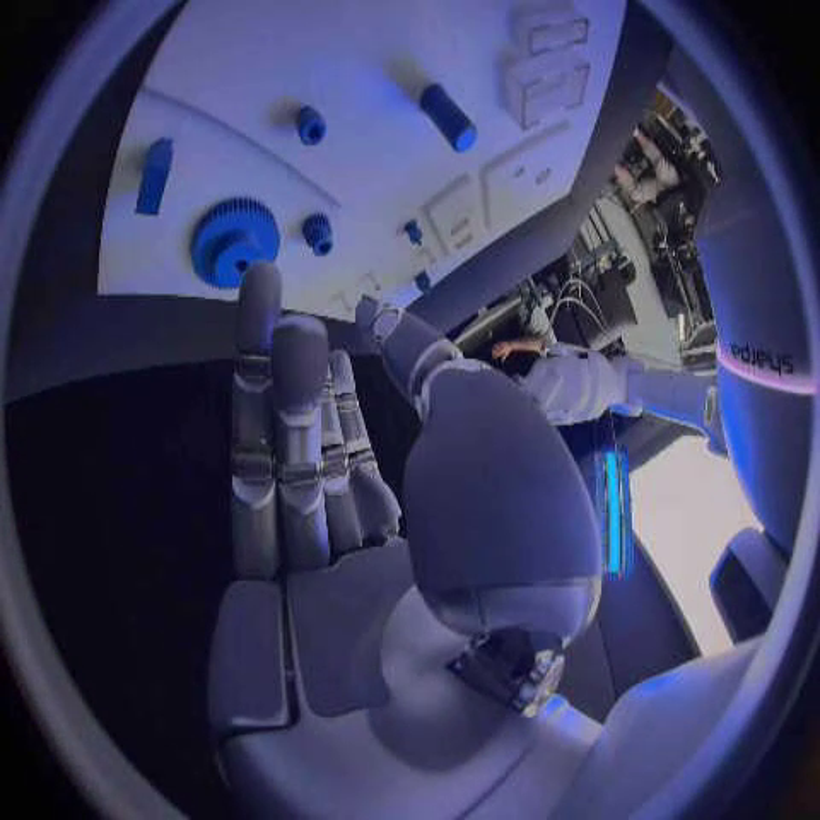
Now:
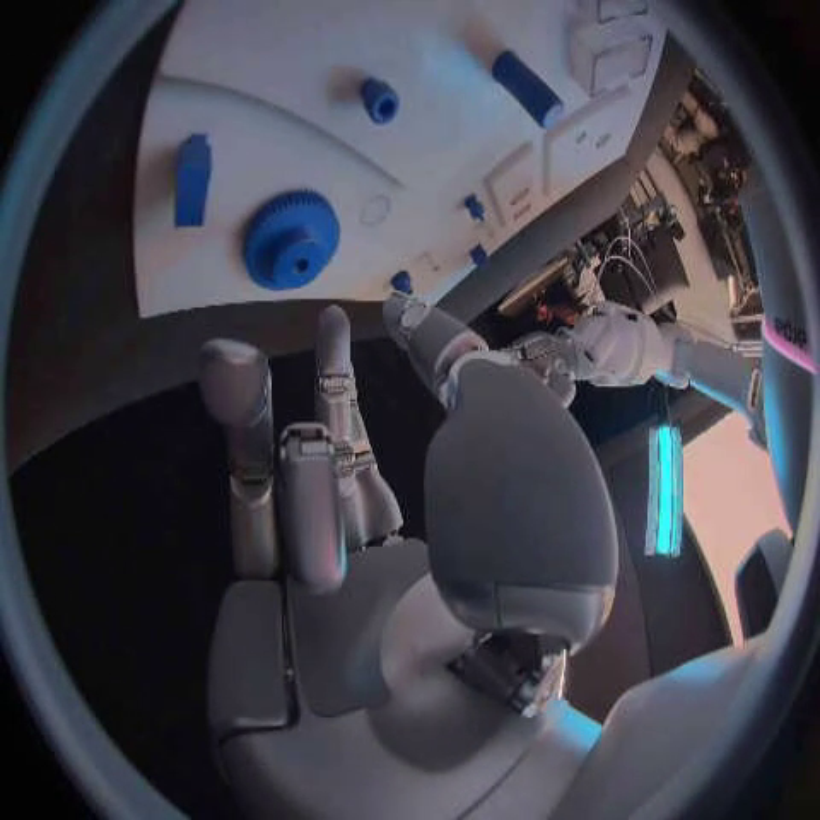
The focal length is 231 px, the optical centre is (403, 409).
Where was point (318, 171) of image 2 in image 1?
[261, 183]
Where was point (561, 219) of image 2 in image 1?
[508, 254]
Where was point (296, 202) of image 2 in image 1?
[240, 208]
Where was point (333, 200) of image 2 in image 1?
[275, 210]
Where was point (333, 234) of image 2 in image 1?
[274, 241]
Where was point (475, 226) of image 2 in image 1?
[418, 252]
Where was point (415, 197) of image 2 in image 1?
[354, 217]
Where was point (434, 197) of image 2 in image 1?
[373, 218]
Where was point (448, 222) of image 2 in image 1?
[388, 245]
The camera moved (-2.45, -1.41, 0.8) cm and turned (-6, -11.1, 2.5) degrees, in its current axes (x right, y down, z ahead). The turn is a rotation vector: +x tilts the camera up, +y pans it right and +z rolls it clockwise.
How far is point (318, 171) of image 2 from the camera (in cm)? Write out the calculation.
In image 1: (261, 183)
Lens distortion: too large to triangulate
Depth ≈ 8.9 cm
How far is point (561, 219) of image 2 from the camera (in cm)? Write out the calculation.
In image 1: (508, 254)
Lens distortion: too large to triangulate
Depth ≈ 31.0 cm
